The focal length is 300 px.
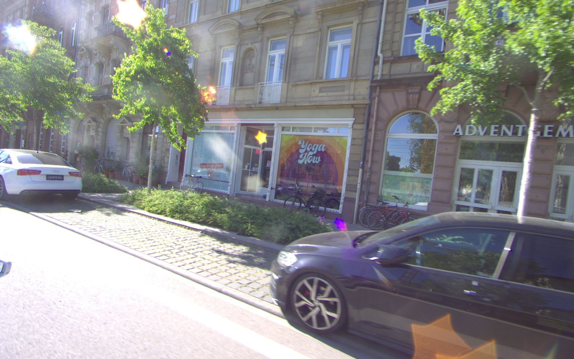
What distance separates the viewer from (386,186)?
1075 centimetres

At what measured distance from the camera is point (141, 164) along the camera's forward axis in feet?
60.4

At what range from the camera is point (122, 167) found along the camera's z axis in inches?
731

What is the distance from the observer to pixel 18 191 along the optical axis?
8076 millimetres

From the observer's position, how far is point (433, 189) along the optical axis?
9.57 m

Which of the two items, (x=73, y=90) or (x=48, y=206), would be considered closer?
(x=48, y=206)

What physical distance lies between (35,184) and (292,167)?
8.49 meters

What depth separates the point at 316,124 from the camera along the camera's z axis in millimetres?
11971

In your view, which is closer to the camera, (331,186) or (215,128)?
(331,186)

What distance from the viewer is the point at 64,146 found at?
24947 mm

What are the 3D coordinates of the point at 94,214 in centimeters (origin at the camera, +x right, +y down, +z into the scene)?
(-522, 68, 795)

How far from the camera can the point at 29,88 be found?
46.4 ft

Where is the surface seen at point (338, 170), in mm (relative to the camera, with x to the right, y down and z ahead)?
(1978, -644, 11637)

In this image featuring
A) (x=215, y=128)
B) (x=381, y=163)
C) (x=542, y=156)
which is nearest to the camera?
(x=542, y=156)

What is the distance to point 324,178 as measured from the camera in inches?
470

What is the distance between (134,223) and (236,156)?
295 inches

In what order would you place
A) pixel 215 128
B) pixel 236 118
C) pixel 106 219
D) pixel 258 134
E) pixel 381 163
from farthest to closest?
pixel 258 134 > pixel 215 128 > pixel 236 118 > pixel 381 163 > pixel 106 219

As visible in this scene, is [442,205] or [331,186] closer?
[442,205]

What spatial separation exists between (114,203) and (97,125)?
48.0 ft

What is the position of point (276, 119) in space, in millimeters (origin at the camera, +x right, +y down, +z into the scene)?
(-506, -2833, 12831)

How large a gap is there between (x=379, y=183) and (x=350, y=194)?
1096mm

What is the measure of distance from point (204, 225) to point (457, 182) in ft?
26.0

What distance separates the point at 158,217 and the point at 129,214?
110cm
